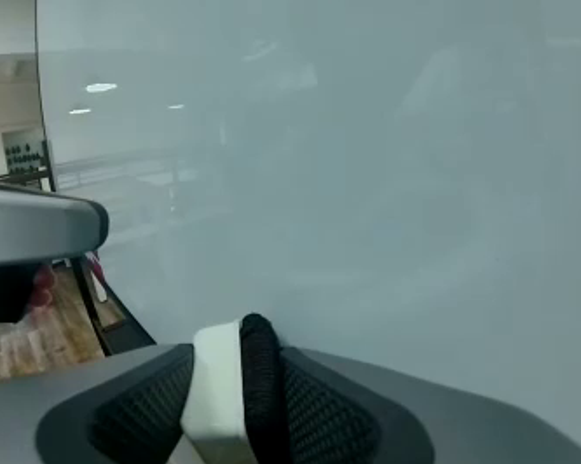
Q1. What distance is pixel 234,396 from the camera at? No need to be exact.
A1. The distance from the camera to pixel 234,396 is 87 mm.

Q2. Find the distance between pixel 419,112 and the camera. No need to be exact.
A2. In this image, the depth of pixel 419,112 is roughly 75 mm.

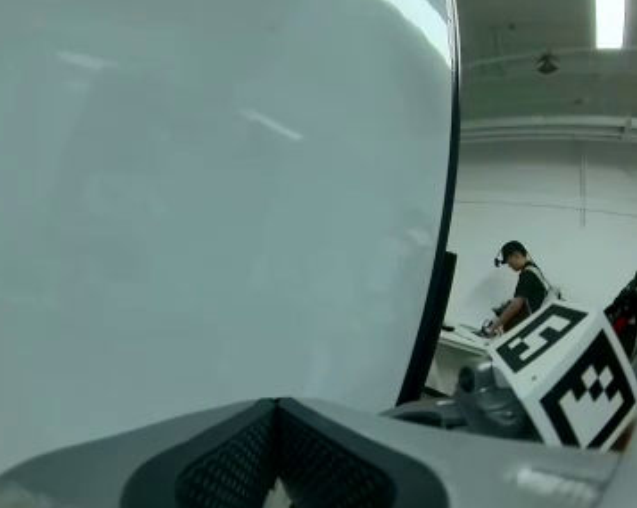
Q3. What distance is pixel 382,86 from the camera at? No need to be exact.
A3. The distance from the camera to pixel 382,86 is 232 mm.

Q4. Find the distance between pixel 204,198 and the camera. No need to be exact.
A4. In this image, the depth of pixel 204,198 is roughly 136 mm.

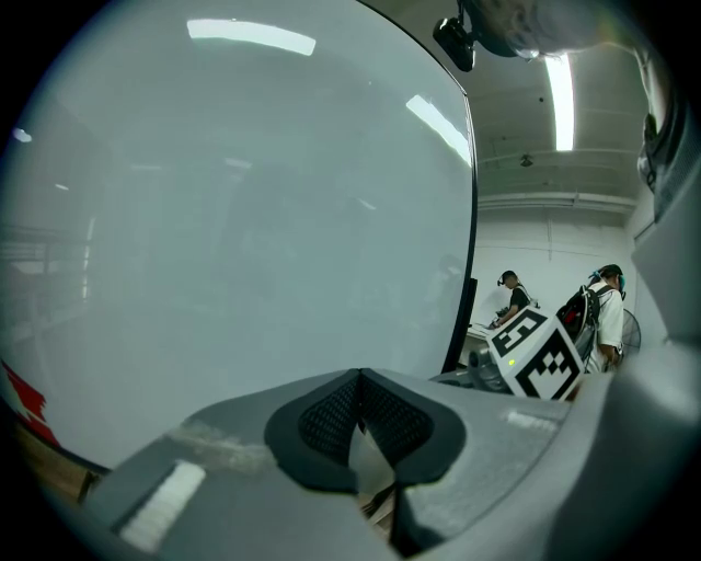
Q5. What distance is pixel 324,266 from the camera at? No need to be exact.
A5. The distance from the camera to pixel 324,266 is 136 mm.

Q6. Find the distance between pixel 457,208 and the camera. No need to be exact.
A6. In this image, the depth of pixel 457,208 is roughly 231 mm.

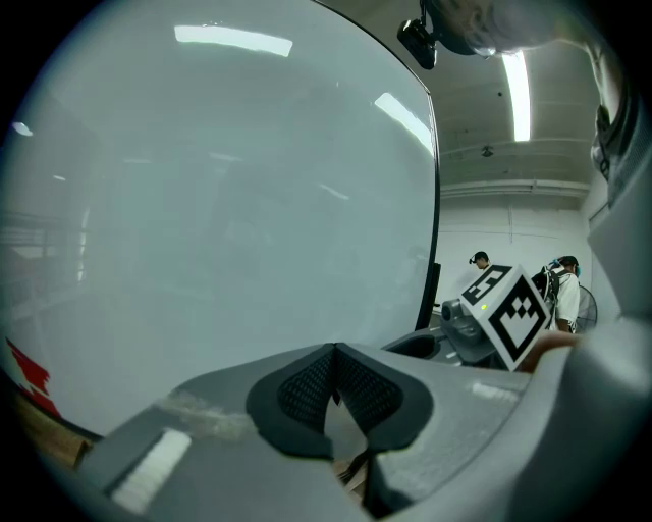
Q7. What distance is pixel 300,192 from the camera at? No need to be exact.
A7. The distance from the camera to pixel 300,192 is 143 mm.

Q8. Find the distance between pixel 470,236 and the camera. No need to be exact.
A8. In this image, the depth of pixel 470,236 is roughly 2223 mm.

